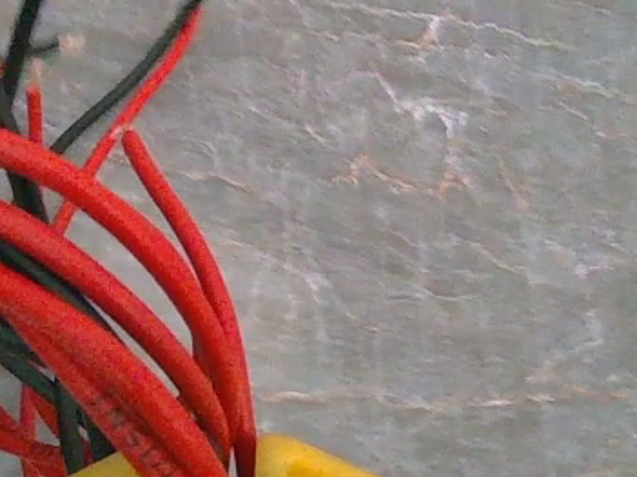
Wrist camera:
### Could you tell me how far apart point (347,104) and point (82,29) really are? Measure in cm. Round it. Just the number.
8

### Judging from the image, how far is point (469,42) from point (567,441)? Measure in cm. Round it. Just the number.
13

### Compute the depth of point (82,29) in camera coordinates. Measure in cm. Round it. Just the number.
18

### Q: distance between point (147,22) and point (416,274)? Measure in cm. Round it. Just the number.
11

